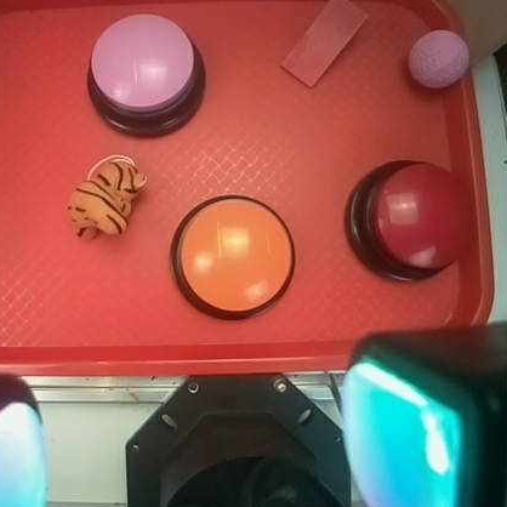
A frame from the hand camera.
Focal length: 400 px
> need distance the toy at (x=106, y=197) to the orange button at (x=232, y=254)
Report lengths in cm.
9.3 centimetres
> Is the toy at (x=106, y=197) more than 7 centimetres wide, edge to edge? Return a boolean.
false
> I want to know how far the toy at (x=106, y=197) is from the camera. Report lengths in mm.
270 millimetres
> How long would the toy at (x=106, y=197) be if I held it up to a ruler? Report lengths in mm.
64 millimetres
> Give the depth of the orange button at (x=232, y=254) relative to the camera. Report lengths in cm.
27.1 centimetres
